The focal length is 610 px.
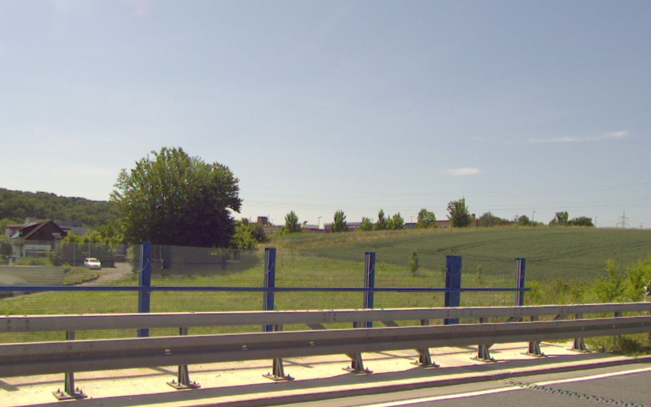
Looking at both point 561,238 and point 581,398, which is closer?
point 581,398

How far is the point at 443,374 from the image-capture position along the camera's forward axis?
8419mm

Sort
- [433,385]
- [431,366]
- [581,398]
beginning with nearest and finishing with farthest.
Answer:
[581,398]
[433,385]
[431,366]

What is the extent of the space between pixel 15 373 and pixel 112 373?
1071 millimetres

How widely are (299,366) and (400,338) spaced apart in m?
1.52

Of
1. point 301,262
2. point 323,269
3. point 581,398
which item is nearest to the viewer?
point 581,398

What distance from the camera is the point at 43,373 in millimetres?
6386

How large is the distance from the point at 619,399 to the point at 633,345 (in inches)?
190

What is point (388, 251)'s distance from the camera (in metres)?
79.3

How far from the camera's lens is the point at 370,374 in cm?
788

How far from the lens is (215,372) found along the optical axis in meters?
7.21

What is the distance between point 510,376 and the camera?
881 cm

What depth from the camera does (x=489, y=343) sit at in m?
11.0

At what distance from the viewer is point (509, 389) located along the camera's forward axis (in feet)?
26.3

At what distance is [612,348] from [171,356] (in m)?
8.37

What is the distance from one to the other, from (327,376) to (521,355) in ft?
13.3

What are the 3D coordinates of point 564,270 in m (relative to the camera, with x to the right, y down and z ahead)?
(22.69, 6.42, 63.39)

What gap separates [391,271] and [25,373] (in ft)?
208

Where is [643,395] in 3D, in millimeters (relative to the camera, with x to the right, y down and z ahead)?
(3691, 2189, 7737)

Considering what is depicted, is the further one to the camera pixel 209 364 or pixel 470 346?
pixel 470 346

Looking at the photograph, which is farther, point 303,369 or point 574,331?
point 574,331

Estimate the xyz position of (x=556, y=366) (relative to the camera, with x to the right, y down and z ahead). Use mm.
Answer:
(3446, 2396, 9776)

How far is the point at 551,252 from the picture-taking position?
240 feet
